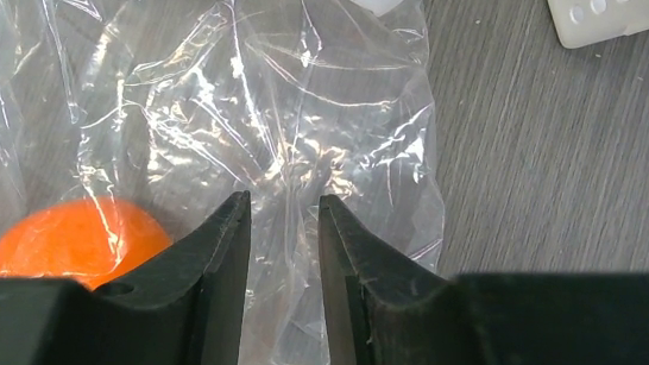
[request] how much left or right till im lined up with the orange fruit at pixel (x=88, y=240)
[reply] Left: 71 mm.
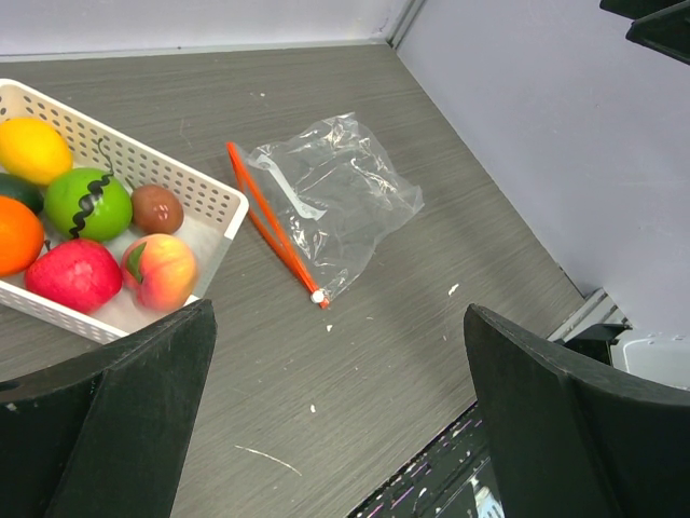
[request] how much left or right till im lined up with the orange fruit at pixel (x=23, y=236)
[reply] Left: 296 mm.
